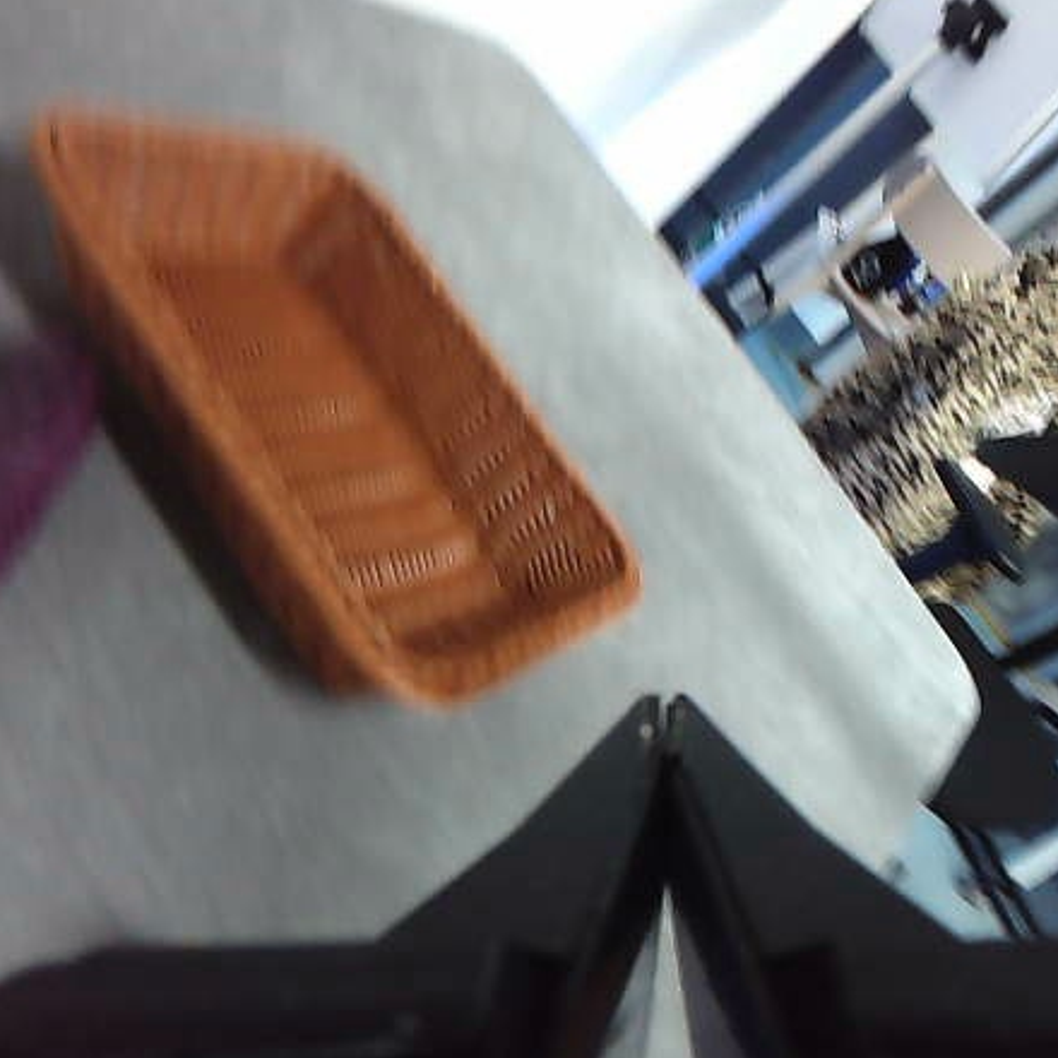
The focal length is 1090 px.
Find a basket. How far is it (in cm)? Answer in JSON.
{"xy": [321, 402], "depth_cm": 53.1}
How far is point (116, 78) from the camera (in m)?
0.578
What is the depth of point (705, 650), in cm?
66.1
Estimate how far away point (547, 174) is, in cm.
92.6
